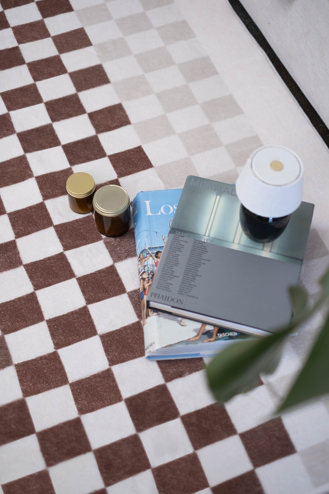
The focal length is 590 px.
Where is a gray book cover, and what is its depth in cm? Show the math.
Position in the image: (227, 263)
Opposite edges: (169, 232), (288, 297)
Span in pixels = √((288 − 169)² + (297 − 232)²) = 136 px
Actual span ≈ 24.6 cm
Depth = focal length × actual span ÷ span in pixels = 590 × 24.6 ÷ 136 = 106.7 cm
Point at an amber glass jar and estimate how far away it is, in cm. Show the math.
Position in the image: (112, 210)
Opposite edges: (109, 185), (114, 236)
Span in pixels = √((114 − 109)² + (236 − 185)²) = 51 px
Actual span ≈ 10.0 cm
Depth = focal length × actual span ÷ span in pixels = 590 × 10.0 ÷ 51 = 115.7 cm
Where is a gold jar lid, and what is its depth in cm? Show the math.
Position in the image: (111, 201)
Opposite edges: (92, 202), (129, 198)
Span in pixels = √((129 − 92)² + (202 − 198)²) = 37 px
Actual span ≈ 7.1 cm
Depth = focal length × actual span ÷ span in pixels = 590 × 7.1 ÷ 37 = 113.2 cm
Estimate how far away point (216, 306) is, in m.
1.043
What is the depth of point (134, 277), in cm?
119.7
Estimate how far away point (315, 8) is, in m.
1.276
